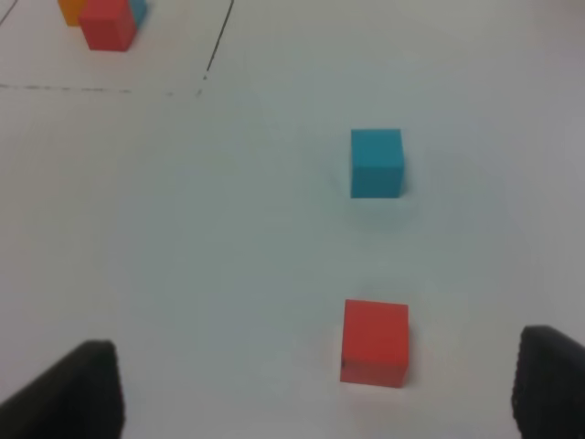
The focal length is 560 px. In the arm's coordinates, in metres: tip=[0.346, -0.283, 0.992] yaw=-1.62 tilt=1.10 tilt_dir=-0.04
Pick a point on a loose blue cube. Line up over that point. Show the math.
Loose blue cube: at (377, 163)
Spot straight below the gripper: below the image
Error right in the image ~ 0.068 m
Error up in the image ~ 0.252 m
Image right, in the arm's axes = (cos(yaw), sin(yaw)) = (cos(-1.62), sin(-1.62)) = (-0.049, -0.999)
Image up, in the arm's axes = (-sin(yaw), cos(yaw)) = (0.999, -0.049)
Move = error right * image right + error up * image up = 0.068 * (-0.049, -0.999) + 0.252 * (0.999, -0.049) = (0.248, -0.080) m
Target = tip + move = (0.346, -0.283) + (0.248, -0.080) = (0.594, -0.363) m
Length of the move = sqrt(0.248**2 + (-0.080)**2) = 0.261 m
Already lined up (within 0.02 m)? 0.261 >= 0.02, so no
